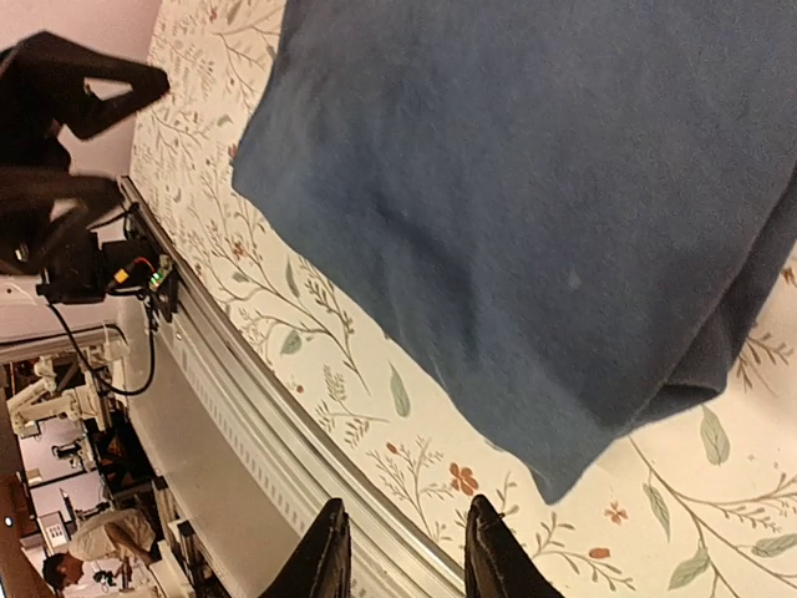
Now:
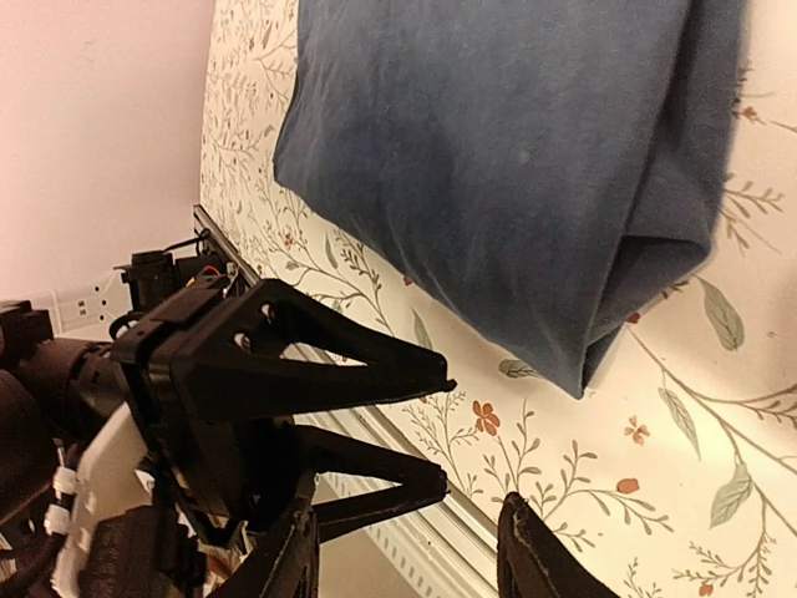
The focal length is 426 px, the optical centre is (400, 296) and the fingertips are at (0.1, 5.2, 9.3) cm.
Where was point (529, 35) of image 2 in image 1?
[610, 146]
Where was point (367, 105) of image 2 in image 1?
[373, 142]
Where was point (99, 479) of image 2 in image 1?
out of view
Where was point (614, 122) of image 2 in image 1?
[688, 285]
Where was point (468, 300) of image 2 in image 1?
[471, 394]
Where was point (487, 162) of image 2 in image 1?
[525, 268]
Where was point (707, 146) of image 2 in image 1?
[748, 303]
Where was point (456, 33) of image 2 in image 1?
[510, 101]
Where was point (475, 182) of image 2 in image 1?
[505, 285]
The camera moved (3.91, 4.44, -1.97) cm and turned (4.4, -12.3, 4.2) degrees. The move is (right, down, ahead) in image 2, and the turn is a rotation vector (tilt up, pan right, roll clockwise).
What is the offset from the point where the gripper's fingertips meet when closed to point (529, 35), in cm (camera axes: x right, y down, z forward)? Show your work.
Match in image 1: (610, 146)
Lens distortion: significant, but it mostly cancels in the depth
With the camera's turn undone = (610, 146) rotated by (-4.4, 12.3, -4.2) degrees = (719, 144)
Shift in x = 719 - 529 = 190 px
Pixels from centre = 719 - 400 = 319 px
Depth = (focal length * move right - pixels from centre * move ahead) / shift = (426 * 3.91 - 319 * (-1.97)) / 190 = (1665.66 - (-628.43)) / 190 = 2294.09 / 190 = 12.1 cm
Right of the camera: about 4.4 cm
Down from the camera: about -8.8 cm
From the fingertips = (right, down, depth) - fingertips = (4.4, -8.8, 12.1) - (0.1, 5.2, 9.3) = (4.3, -14.0, 2.8) cm
Between the fingers? no
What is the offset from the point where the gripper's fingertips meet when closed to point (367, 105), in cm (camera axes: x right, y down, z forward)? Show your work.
Match in image 1: (373, 142)
Lens distortion: small
With the camera's turn undone = (373, 142) rotated by (-4.4, 12.3, -4.2) degrees = (455, 176)
Shift in x = 455 - 367 = 88 px
Pixels from centre = 455 - 400 = 55 px
Depth = (focal length * move right - pixels from centre * move ahead) / shift = (426 * 3.91 - 55 * (-1.97)) / 88 = (1665.66 - (-108.35)) / 88 = 1774.01 / 88 = 20.2 cm
Right of the camera: about -1.7 cm
Down from the camera: about -9.8 cm
From the fingertips = (right, down, depth) - fingertips = (-1.7, -9.8, 20.2) - (0.1, 5.2, 9.3) = (-1.8, -15.0, 10.9) cm
Between the fingers? no
